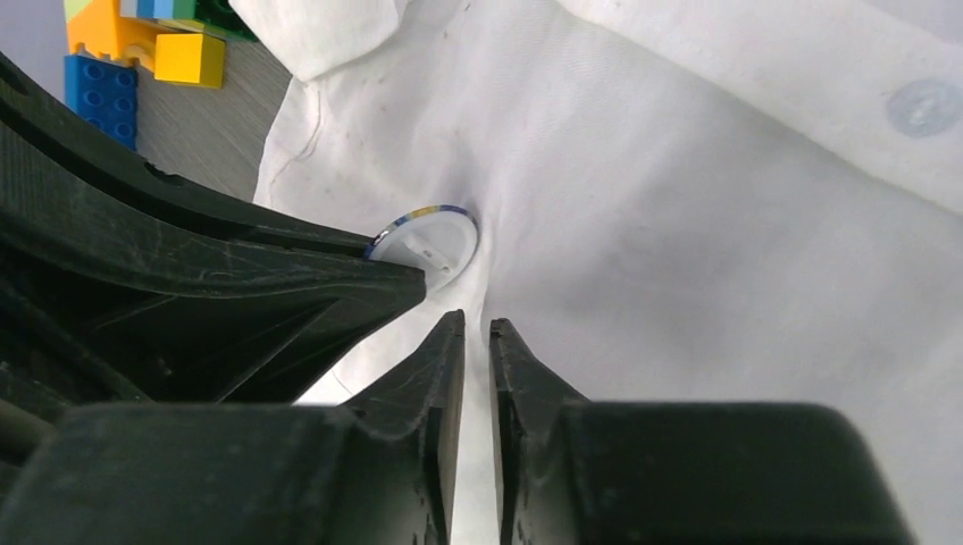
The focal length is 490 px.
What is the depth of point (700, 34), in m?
0.130
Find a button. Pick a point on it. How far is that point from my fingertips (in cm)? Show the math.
Where the fingertips would meet: at (474, 329), depth: about 14.9 cm
Button: at (924, 107), depth: about 10.7 cm
Forward = object depth - fingertip depth = 10.7 - 14.9 = -4.2 cm
Right of the fingertips: about 10.0 cm
Down from the fingertips: about -5.4 cm
Total distance = sqrt(forward^2 + right^2 + down^2) = sqrt((-4.2)^2 + 10.0^2 + (-5.4)^2) = 12.1 cm
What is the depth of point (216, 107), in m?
0.272
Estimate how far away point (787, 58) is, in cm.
12.0
